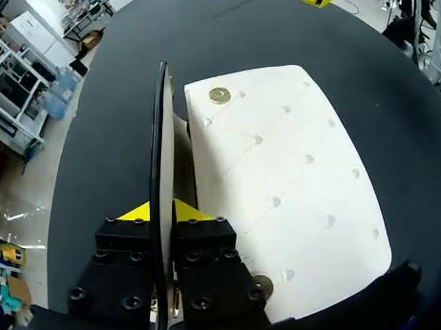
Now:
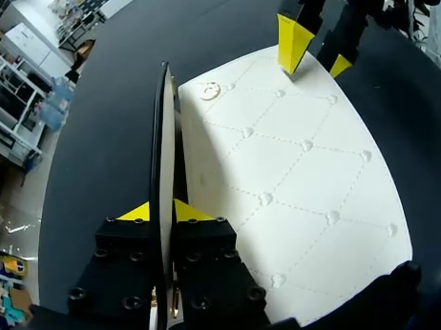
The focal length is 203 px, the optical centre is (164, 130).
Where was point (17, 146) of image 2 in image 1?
[19, 134]
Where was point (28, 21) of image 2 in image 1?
[33, 10]
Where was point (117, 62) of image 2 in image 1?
[127, 59]
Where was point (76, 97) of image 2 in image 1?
[85, 91]
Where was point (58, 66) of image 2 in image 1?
[63, 55]
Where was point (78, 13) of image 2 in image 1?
[85, 4]
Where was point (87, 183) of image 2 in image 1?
[97, 178]
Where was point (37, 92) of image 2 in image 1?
[41, 81]
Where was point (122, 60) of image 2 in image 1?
[132, 57]
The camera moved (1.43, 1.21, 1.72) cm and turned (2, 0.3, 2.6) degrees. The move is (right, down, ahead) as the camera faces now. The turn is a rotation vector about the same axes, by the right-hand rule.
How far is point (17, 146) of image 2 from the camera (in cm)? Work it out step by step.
Match in image 1: (19, 134)
Lens distortion: too large to triangulate
Estimated depth ≈ 270.5 cm
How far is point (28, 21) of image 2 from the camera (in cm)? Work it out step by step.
Match in image 1: (33, 10)
Lens distortion: too large to triangulate
Estimated depth ≈ 365.7 cm
